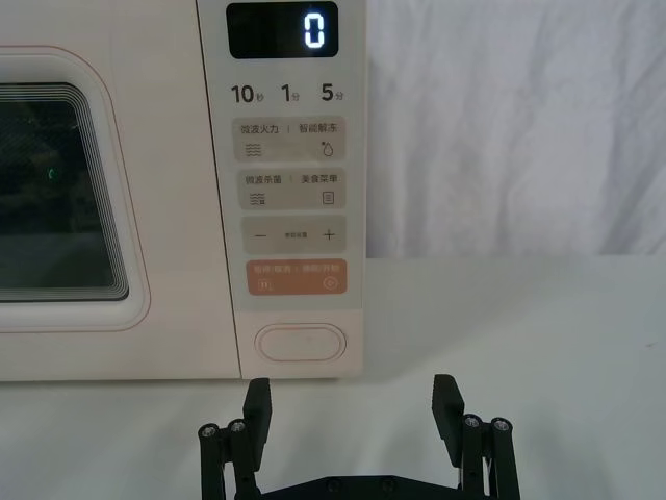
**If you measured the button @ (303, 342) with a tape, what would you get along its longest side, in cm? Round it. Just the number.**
6

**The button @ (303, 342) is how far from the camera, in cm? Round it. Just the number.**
26

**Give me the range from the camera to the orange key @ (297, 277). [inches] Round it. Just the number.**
10

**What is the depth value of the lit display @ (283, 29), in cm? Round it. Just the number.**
19

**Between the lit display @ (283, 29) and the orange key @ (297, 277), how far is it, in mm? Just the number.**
131

